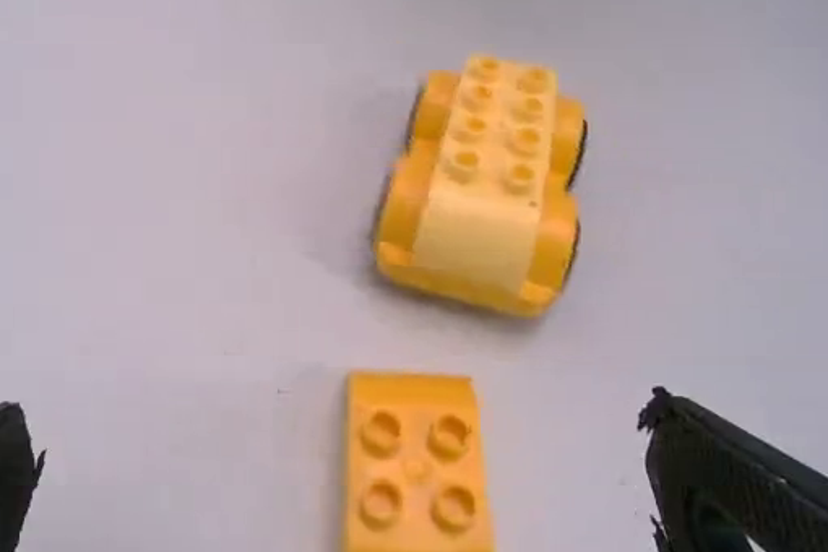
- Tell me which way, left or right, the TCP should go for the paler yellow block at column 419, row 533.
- Right.
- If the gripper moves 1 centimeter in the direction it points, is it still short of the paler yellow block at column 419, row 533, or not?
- Yes.
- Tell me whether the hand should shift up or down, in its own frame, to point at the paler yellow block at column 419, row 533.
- Down.
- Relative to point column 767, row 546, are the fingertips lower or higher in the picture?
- Higher.
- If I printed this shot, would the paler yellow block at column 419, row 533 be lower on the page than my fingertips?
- Yes.
